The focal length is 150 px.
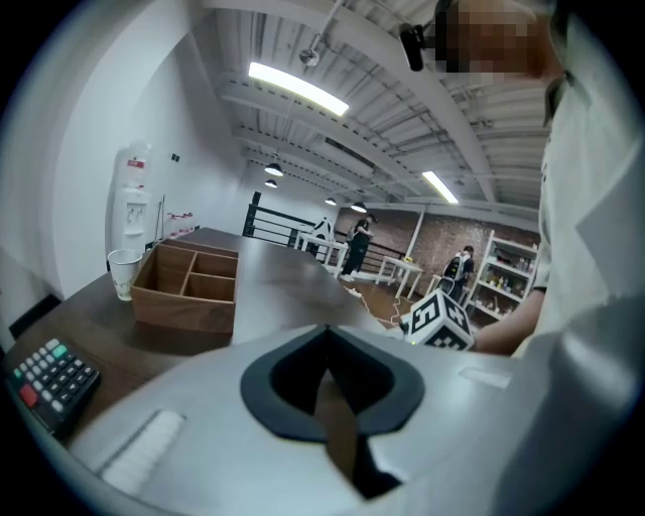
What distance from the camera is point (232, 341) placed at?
23.3 cm

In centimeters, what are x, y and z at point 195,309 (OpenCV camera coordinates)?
(-22.0, 9.3, 20.6)

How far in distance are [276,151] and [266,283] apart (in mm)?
4591

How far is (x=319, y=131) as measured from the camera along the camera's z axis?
2.441 metres

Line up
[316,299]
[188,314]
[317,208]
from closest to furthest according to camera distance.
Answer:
[188,314]
[316,299]
[317,208]

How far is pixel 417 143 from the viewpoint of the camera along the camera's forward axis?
2198mm

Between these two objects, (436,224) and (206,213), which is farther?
(436,224)

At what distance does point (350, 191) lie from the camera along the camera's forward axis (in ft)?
17.888

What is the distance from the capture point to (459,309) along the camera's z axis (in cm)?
16.9

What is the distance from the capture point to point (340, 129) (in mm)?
2475

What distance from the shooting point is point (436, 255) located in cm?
366.8

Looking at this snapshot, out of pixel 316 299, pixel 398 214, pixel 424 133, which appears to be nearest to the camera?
pixel 316 299

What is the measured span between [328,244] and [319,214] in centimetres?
340.8

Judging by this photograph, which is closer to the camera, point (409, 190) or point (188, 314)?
point (188, 314)

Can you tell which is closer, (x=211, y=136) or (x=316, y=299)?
(x=316, y=299)

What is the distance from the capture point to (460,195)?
121.18 inches

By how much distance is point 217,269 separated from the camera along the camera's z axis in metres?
0.306

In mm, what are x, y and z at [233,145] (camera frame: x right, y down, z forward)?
(-2557, -3113, 3369)

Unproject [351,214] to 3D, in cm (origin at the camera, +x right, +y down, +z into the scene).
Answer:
(98.1, -148.6, 529.3)

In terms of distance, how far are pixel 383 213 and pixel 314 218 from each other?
258.6cm

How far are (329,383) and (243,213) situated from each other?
6.120 m

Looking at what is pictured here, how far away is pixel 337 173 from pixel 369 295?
12.265ft

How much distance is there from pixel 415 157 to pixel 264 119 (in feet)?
11.685
